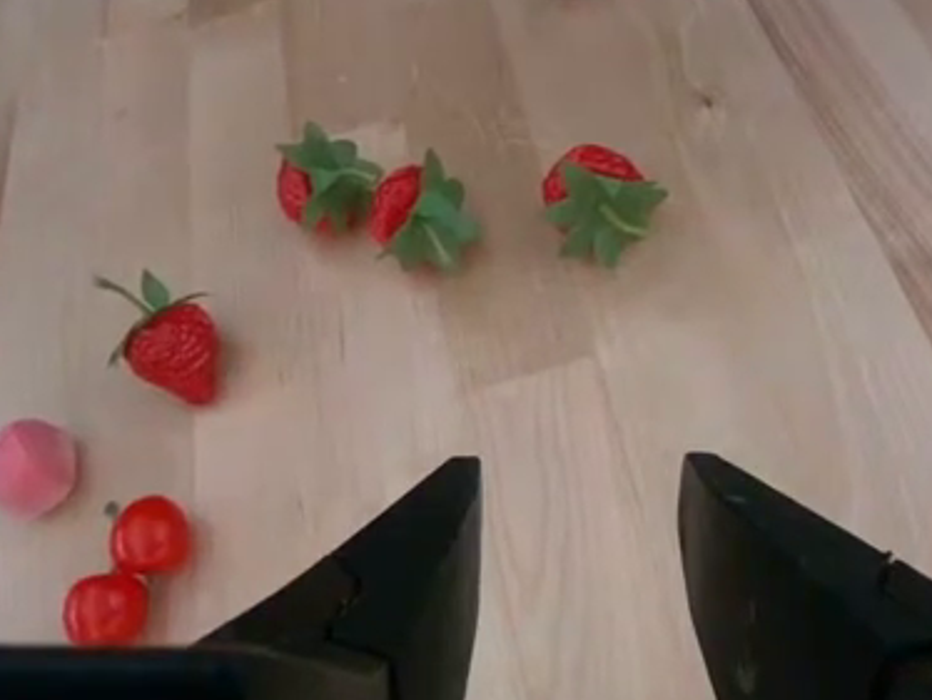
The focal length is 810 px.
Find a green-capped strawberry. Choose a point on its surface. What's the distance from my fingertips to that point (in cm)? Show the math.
Where the fingertips would meet: at (568, 500), depth ≈ 11.0 cm
Green-capped strawberry: at (599, 193), depth ≈ 24.9 cm
Forward = object depth - fingertip depth = 24.9 - 11.0 = 13.9 cm
Right of the fingertips ≈ 2.3 cm
Down from the fingertips ≈ -7.1 cm
Total distance = √(forward² + right² + down²) = √(13.9² + 2.3² + (-7.1)²) = 15.8 cm
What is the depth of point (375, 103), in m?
0.33
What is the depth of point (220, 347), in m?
0.29
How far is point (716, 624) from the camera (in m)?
0.09
